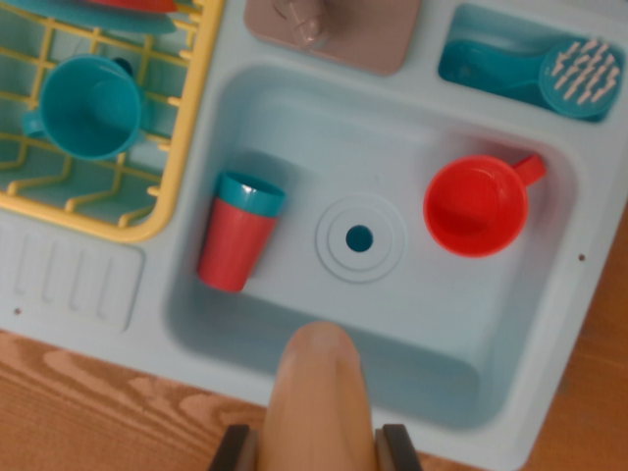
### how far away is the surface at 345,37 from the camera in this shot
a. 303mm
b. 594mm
a

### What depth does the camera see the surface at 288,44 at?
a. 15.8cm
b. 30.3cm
b

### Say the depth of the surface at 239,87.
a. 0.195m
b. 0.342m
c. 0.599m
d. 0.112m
b

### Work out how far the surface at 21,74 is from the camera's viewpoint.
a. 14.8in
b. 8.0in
a

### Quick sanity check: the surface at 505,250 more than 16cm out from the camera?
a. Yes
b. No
a

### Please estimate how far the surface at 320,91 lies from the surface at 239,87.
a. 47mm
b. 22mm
a

